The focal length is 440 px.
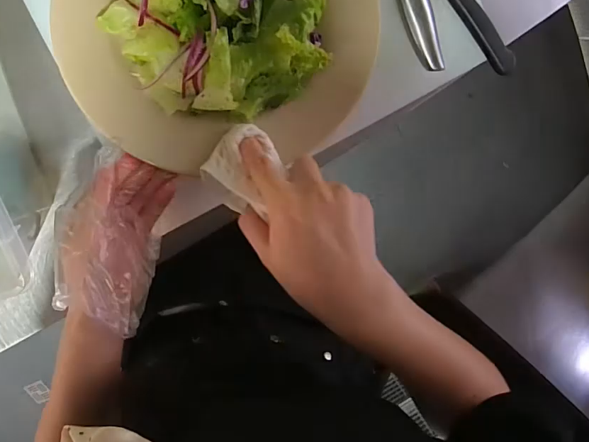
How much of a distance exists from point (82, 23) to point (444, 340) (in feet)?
1.171

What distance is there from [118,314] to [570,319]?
211.0 centimetres

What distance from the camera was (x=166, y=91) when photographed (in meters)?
0.309

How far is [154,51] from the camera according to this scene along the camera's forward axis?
0.916 ft

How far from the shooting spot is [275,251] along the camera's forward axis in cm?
29.5

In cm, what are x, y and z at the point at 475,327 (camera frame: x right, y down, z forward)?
(52.6, 30.6, 115.0)

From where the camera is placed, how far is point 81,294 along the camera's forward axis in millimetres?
267

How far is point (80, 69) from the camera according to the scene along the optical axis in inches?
11.20

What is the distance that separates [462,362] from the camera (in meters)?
0.302

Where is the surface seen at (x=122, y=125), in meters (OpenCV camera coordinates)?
(-0.130, -0.073, 0.308)

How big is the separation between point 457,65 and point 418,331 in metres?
0.268

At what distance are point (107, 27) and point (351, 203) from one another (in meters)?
0.221

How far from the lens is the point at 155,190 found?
0.339m

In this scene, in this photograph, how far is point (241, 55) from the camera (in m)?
0.299

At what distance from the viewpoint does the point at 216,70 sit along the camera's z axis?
283mm

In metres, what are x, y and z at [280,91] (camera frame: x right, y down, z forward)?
(-0.009, -0.099, 0.329)

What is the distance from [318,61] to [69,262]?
0.246 meters
